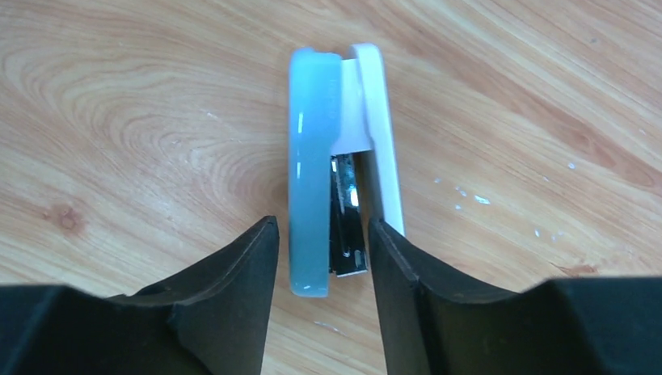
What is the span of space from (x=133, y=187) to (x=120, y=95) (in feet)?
0.133

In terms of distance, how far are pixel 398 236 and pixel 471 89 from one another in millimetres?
98

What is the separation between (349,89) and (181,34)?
0.080 metres

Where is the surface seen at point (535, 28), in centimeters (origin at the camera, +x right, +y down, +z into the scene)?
(10.3, -8.0, 17.4)

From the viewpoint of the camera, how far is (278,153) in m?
0.163

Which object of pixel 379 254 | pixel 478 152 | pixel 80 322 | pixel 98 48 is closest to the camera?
pixel 80 322

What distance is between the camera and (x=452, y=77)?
0.561ft

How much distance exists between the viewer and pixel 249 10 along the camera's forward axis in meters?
0.154

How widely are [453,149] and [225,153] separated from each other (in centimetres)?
11.1

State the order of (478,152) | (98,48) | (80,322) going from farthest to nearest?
1. (478,152)
2. (98,48)
3. (80,322)

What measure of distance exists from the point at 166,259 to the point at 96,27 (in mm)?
106

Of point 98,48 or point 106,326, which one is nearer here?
point 106,326

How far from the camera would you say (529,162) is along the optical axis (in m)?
0.182

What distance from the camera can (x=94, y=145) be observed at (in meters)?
0.150

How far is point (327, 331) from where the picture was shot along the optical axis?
176mm

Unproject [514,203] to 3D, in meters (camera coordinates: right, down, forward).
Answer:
(0.097, 0.008, 0.183)

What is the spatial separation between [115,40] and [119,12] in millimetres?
12

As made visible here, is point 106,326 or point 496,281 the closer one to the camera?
point 106,326

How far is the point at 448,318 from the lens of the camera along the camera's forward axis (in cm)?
5.3

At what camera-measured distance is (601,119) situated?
18.5cm

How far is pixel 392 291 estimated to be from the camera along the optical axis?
0.097 m

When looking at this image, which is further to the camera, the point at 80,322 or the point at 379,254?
the point at 379,254

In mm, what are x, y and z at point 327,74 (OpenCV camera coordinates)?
(-1, -43, 132)
